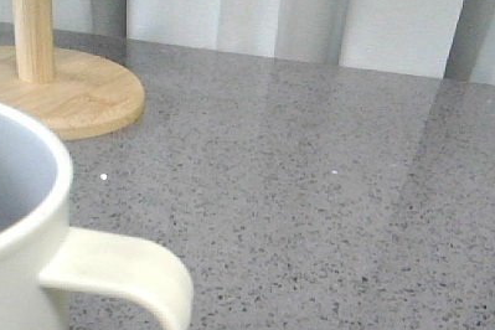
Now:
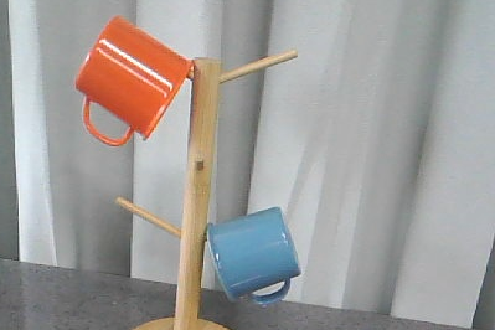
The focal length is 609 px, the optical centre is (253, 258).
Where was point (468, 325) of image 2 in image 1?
[439, 76]
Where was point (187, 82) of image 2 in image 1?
out of view
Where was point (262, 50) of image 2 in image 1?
out of view
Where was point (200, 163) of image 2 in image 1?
out of view
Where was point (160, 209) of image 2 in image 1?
out of view
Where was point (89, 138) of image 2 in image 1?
out of view
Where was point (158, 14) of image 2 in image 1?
out of view
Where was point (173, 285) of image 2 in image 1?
hidden
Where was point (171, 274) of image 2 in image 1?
hidden
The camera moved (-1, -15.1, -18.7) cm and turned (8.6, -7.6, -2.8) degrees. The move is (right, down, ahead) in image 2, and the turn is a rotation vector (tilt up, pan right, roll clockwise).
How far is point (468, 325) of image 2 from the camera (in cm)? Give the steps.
In image 1: (439, 76)
Lens distortion: small
Corrected for the turn = (439, 76) rotated by (-8.6, 7.6, 2.8) degrees = (531, 177)
Disparity in y = 177 - 325 = -148 px
Pixels from centre = 177 - 258 = -81 px
Depth = (focal length * move down - pixels from centre * move ahead) / disparity = (609 * (-15.1) - (-81) * (-18.7)) / (-148) = (-9195.9 - 1514.7) / (-148) = -10710.6 / (-148) = 72.4 cm
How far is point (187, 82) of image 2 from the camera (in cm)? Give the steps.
In image 1: out of view, so can't triangulate
Depth ~ 60.7 cm
